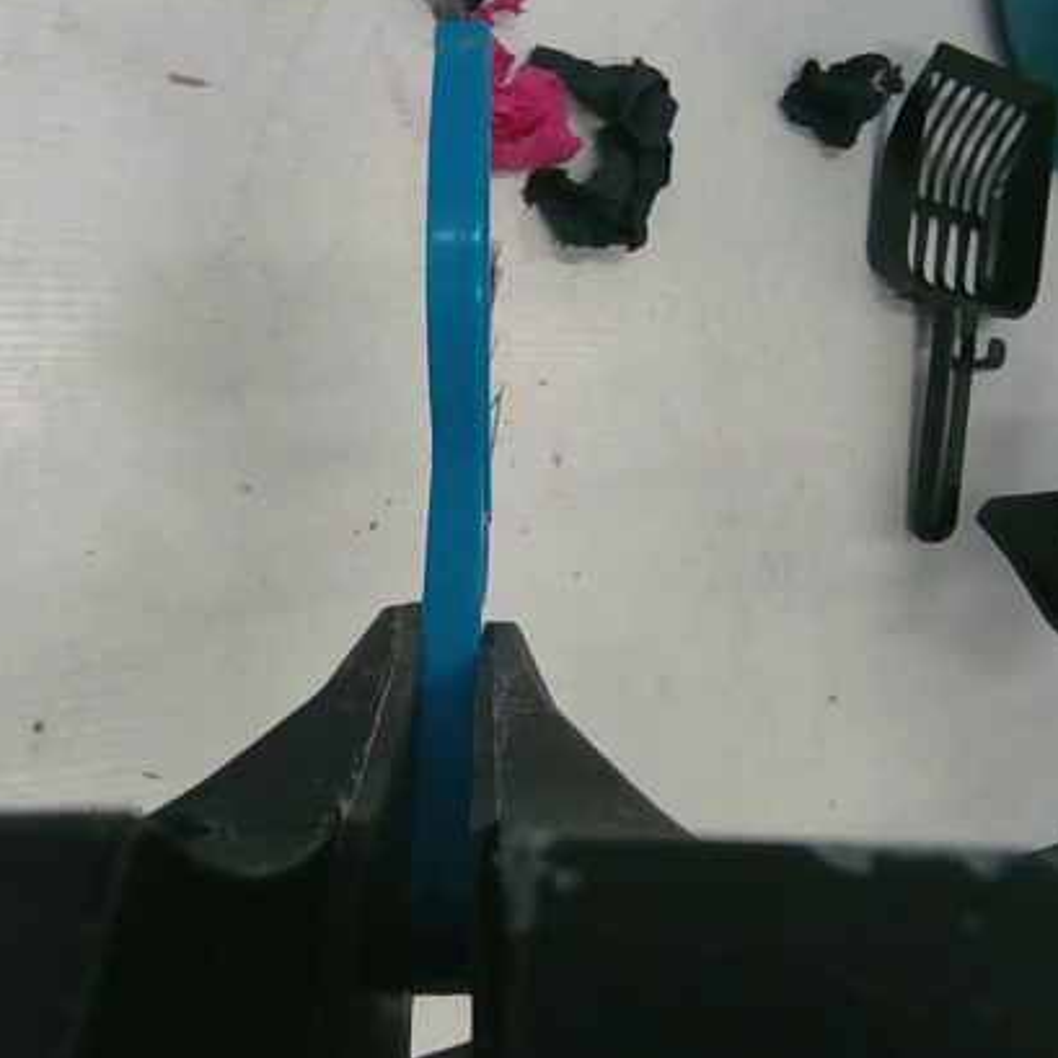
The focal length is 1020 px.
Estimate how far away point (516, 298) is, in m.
0.39
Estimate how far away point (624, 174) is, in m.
0.39
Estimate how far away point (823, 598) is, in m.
0.47
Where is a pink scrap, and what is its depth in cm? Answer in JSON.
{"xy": [536, 135], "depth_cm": 37.0}
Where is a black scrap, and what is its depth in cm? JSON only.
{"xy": [601, 210], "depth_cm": 38.7}
